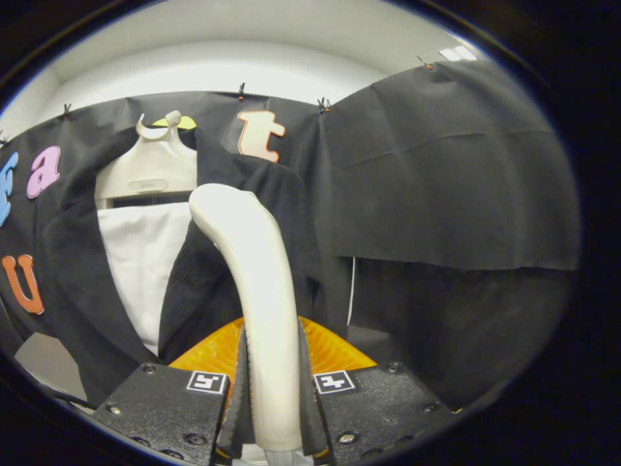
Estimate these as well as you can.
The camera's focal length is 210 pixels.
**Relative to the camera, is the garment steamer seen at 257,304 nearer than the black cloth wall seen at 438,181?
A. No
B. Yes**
B

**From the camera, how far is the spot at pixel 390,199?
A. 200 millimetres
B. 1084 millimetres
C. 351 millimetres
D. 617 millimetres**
D

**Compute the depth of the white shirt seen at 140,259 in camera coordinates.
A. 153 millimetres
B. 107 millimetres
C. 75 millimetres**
A

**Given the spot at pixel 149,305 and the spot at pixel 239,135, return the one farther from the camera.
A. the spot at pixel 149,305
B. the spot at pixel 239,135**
B

